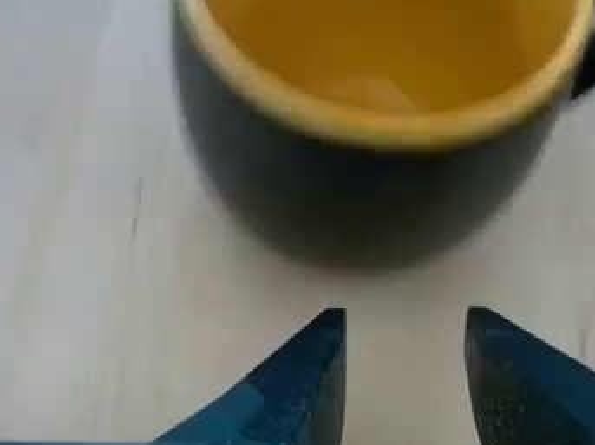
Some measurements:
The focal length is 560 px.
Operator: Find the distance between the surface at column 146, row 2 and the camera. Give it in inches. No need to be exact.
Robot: Around 10 inches.
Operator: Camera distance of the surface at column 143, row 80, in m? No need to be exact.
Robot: Somewhere near 0.23 meters.
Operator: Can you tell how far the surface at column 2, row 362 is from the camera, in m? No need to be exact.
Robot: Close to 0.19 meters.
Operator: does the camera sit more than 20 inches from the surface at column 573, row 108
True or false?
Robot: False.
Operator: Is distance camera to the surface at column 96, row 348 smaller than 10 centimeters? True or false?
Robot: False.
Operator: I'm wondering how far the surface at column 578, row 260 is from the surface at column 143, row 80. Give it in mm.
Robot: Approximately 184 millimeters.
